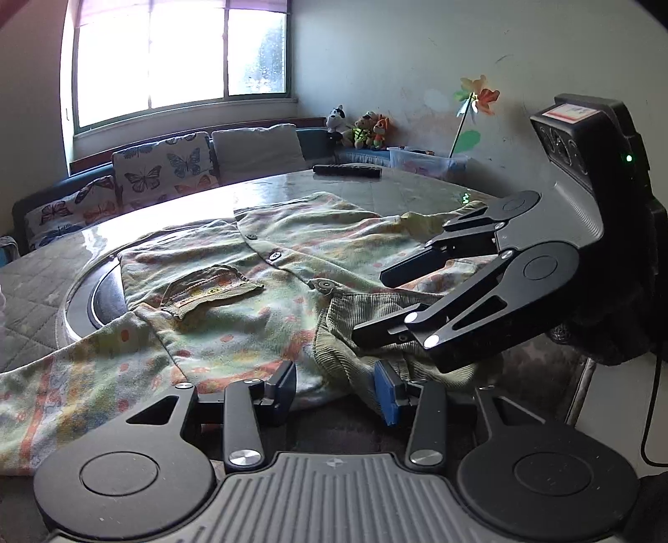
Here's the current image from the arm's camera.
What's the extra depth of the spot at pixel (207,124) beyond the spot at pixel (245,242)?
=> 184 cm
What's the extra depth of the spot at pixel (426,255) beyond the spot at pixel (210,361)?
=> 4 cm
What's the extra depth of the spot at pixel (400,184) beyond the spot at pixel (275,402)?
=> 52 cm
